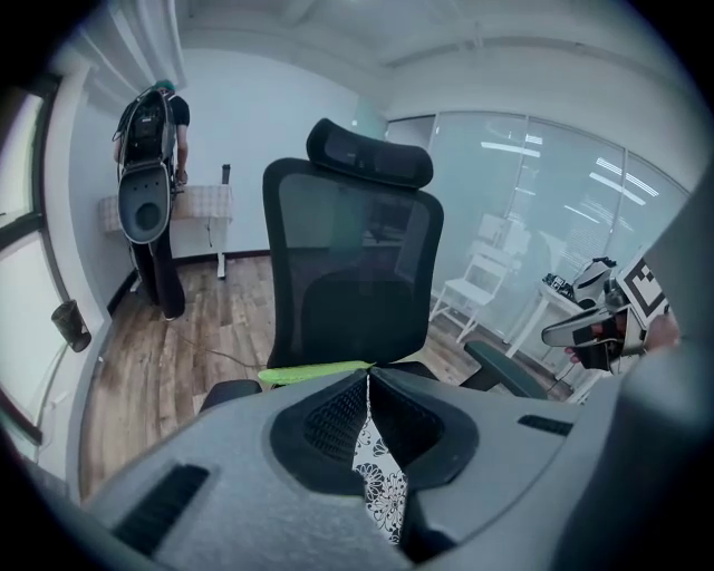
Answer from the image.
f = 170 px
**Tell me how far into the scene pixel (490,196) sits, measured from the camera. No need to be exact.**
5 feet.

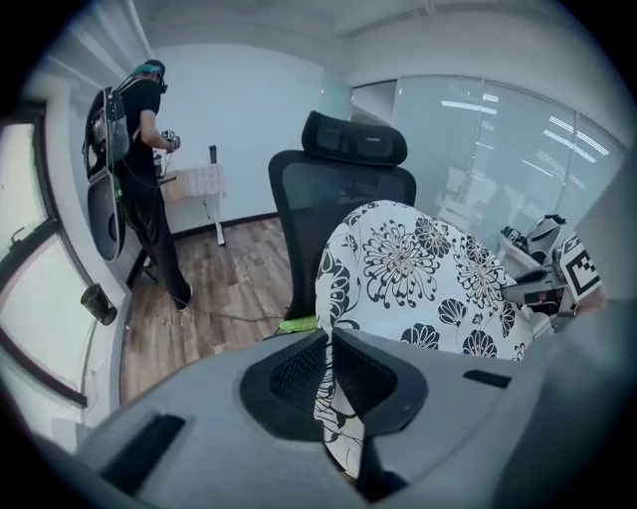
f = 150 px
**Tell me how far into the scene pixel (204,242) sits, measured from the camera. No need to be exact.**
5 feet.

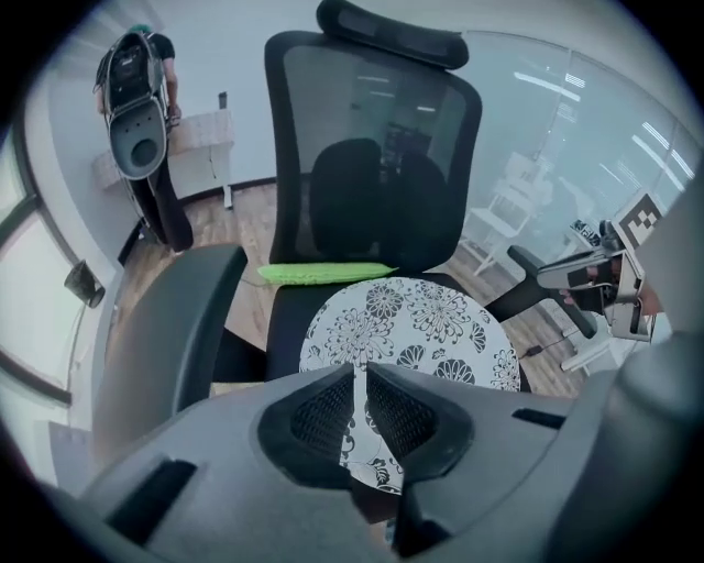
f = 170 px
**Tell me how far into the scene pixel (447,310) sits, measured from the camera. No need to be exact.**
1 foot.

